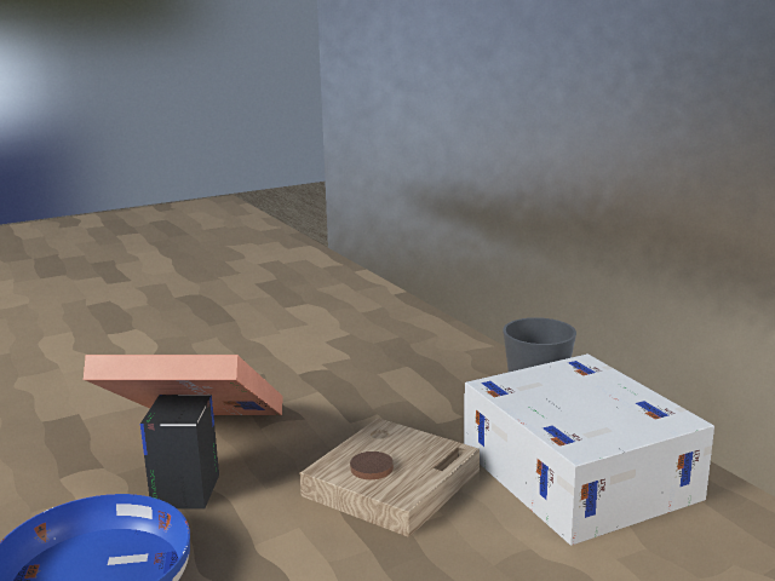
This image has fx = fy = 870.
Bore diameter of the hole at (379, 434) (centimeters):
1.8
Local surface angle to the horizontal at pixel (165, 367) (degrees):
55
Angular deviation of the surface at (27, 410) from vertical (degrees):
90
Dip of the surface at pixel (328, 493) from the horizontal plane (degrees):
90
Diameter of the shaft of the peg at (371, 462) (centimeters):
3.9
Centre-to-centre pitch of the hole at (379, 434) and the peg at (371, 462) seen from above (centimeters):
6.2
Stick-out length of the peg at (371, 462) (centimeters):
0.6
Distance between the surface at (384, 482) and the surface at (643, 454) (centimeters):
22.0
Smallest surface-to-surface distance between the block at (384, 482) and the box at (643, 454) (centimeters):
0.6
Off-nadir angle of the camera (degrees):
71
